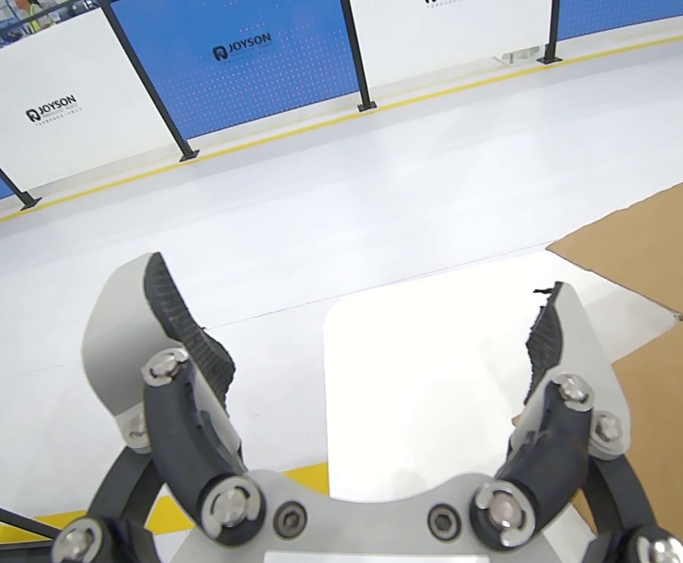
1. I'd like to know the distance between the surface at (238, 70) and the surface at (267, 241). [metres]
1.50 m
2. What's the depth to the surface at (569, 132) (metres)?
1.84 m
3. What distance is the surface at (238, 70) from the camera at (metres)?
2.47 m
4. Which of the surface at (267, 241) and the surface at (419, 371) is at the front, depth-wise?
the surface at (419, 371)
